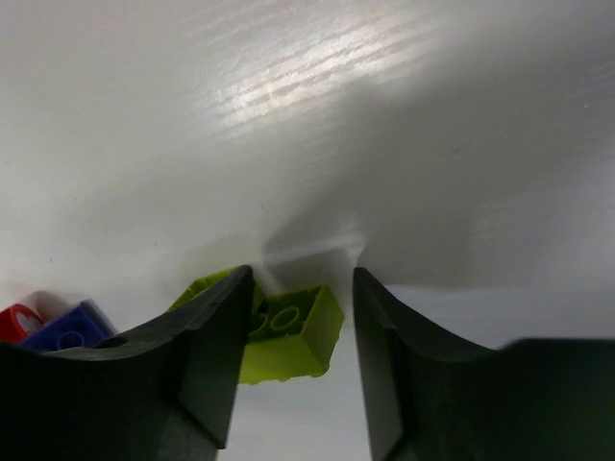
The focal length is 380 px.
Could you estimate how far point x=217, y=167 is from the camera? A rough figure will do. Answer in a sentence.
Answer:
In camera coordinates, point x=217, y=167 has a depth of 15 centimetres.
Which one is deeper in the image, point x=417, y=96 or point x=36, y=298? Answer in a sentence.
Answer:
Out of point x=36, y=298 and point x=417, y=96, the one further from the camera is point x=36, y=298.
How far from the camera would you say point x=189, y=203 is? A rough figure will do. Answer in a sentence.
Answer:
In this image, the depth of point x=189, y=203 is roughly 16 centimetres.
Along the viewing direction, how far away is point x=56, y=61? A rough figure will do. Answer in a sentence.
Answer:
Looking through the camera, point x=56, y=61 is about 15 centimetres away.
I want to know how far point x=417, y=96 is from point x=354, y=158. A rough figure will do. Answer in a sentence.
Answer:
The distance separating point x=417, y=96 and point x=354, y=158 is roughly 3 centimetres.
